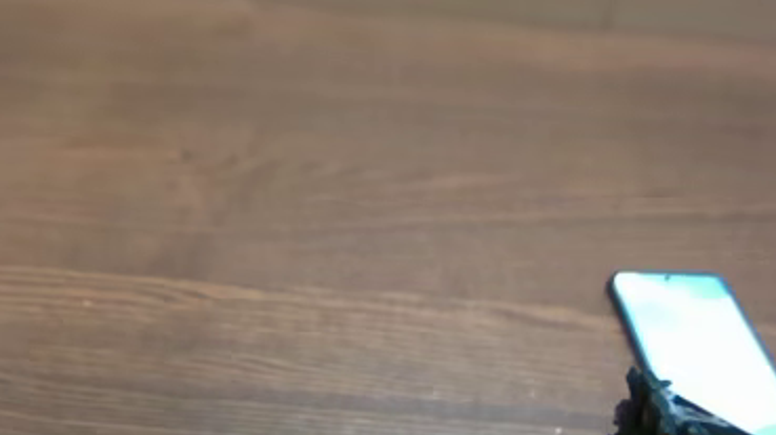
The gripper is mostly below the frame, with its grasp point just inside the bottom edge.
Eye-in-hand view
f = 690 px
Prompt: The phone at column 699, row 345 sits on which side of the fingers, left or right?
[A] left
[B] right
Response: [B]

Prompt: Would moving the gripper 0.55 m in its pointing direction leave it still before the phone at column 699, row 345?
[A] Yes
[B] No
Response: [B]

